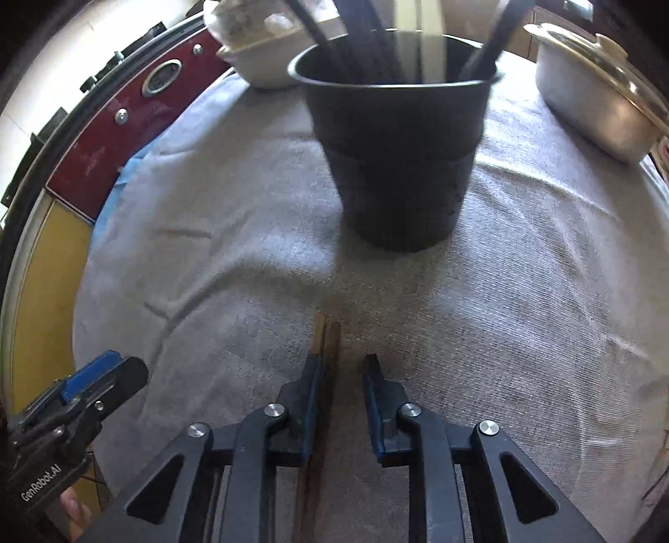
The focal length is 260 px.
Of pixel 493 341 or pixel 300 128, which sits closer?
pixel 493 341

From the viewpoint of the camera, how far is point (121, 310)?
18.4cm

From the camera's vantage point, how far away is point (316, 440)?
0.121 meters

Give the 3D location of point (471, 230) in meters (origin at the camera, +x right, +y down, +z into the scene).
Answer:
(0.080, -0.038, 0.138)

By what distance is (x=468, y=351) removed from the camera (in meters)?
0.120

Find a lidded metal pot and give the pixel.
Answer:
[598,87]

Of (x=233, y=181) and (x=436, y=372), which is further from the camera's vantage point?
(x=233, y=181)

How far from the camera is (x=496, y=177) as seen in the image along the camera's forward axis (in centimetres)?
14.5

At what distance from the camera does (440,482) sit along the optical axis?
4.9 cm

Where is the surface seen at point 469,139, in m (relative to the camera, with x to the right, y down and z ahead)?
(0.043, -0.051, 0.066)

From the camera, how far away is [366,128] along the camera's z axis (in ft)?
0.213

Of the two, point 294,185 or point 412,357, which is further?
point 294,185

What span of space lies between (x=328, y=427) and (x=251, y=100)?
0.359 m

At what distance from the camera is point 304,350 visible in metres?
0.138

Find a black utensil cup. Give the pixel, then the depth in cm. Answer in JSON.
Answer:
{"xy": [399, 158], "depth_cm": 7.4}

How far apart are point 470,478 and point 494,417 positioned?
0.058m

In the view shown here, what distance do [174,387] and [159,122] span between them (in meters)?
0.484

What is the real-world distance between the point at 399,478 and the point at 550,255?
0.160 metres

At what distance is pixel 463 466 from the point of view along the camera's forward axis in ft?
0.222
